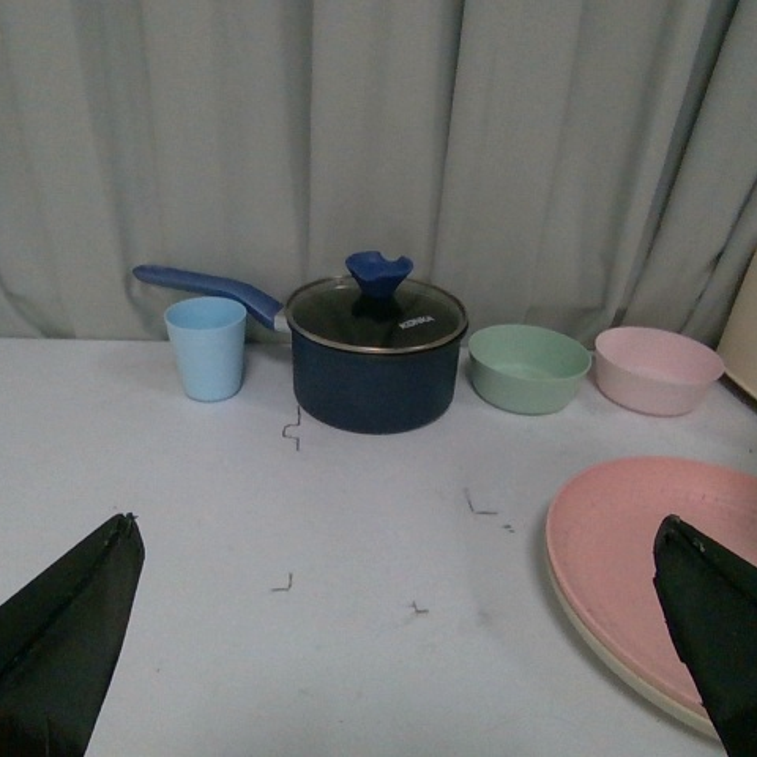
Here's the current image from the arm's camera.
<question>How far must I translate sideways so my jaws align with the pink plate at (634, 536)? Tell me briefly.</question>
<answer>Looks like 0.213 m right.</answer>
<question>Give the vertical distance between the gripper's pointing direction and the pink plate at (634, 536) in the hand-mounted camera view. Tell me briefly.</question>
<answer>About 0.249 m down.</answer>
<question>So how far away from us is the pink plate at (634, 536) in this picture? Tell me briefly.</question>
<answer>The depth is 0.450 m.</answer>
